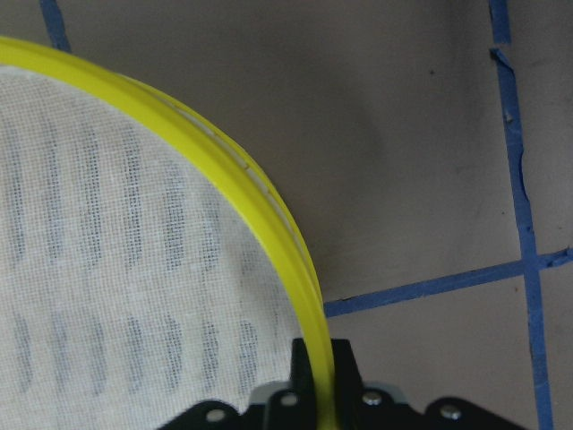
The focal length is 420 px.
What distance separates the surface at (x=35, y=256) from the camera? (in cm) Round it.
approx. 15 cm
Roughly how much farther back than the surface at (x=240, y=181) is the surface at (x=192, y=77)? (in cm) Round it.
approx. 12 cm
Give me the range from the camera to the surface at (x=508, y=278). (in cm) Round it.
approx. 26 cm
If I drew a straight line from the surface at (x=508, y=278) to the surface at (x=513, y=20), how long would it be? (in cm) Round it.
approx. 15 cm
Let me know the depth of the surface at (x=509, y=215). (in cm) Round it.
approx. 25 cm
Between the surface at (x=509, y=215) and the surface at (x=35, y=256), what's the distance? (in cm) Round it.
approx. 25 cm
From the viewpoint of this shot, is the surface at (x=513, y=20) under 40 cm away?
yep
Find the distance between the surface at (x=560, y=337) and the camera. (in cm) Round it.
approx. 27 cm
